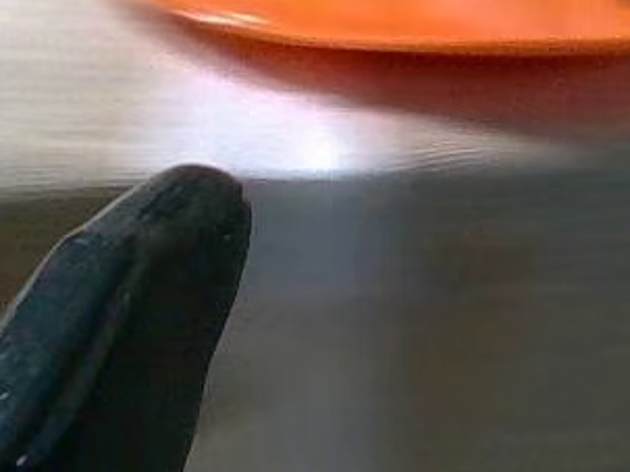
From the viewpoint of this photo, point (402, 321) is 21.3 cm away.
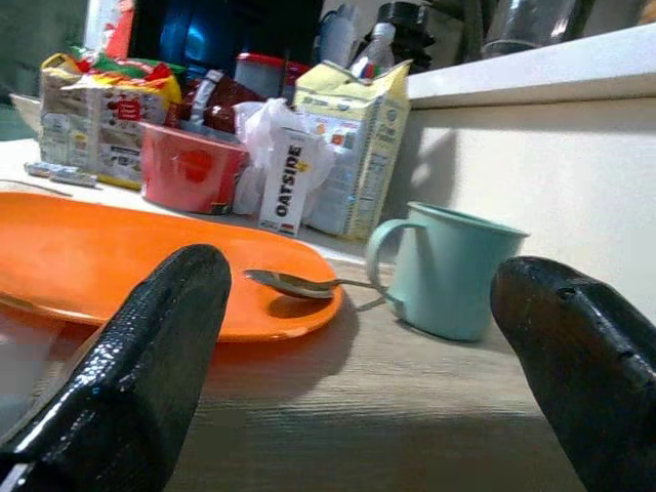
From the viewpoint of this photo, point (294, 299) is 25.0 cm away.
